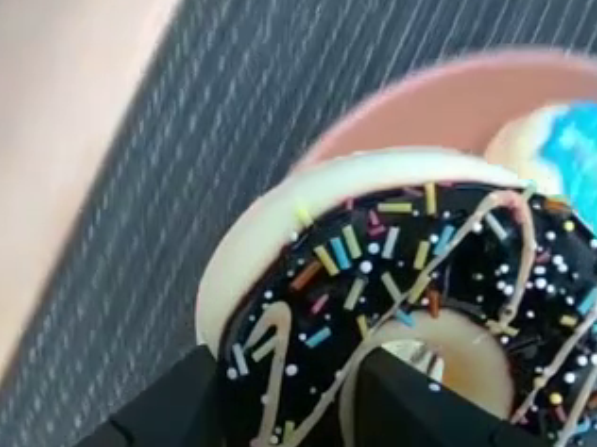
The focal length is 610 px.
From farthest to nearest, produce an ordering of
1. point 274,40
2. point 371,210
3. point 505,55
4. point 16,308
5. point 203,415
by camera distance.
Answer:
point 505,55
point 274,40
point 16,308
point 371,210
point 203,415

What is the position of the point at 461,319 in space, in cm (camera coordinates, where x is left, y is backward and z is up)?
(-2.7, -10.3, -1.6)

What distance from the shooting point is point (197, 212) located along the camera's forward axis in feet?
0.57

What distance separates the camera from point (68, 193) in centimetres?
16.3

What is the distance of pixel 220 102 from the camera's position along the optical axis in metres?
0.18

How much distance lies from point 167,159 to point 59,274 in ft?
0.14

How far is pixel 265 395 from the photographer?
0.09m

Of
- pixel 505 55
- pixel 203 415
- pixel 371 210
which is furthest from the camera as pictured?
pixel 505 55

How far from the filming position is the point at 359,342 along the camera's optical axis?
0.318 ft

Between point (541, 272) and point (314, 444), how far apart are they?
4.7 centimetres

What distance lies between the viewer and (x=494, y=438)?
2.79 inches

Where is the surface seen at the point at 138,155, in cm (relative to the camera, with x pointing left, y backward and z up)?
(4.5, -17.0, 1.9)

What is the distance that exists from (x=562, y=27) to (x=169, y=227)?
142 millimetres

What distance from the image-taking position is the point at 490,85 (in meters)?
0.20

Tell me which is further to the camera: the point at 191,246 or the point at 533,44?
the point at 533,44

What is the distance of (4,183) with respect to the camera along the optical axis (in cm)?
15.8

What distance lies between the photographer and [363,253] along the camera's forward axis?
9.9cm

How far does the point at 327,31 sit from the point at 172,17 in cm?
4.6

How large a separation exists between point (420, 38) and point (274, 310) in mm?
128

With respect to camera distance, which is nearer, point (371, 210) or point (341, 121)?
point (371, 210)

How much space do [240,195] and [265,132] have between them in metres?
0.02

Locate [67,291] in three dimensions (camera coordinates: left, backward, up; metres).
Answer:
(0.064, -0.162, -0.019)

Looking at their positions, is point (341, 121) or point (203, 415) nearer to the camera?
point (203, 415)
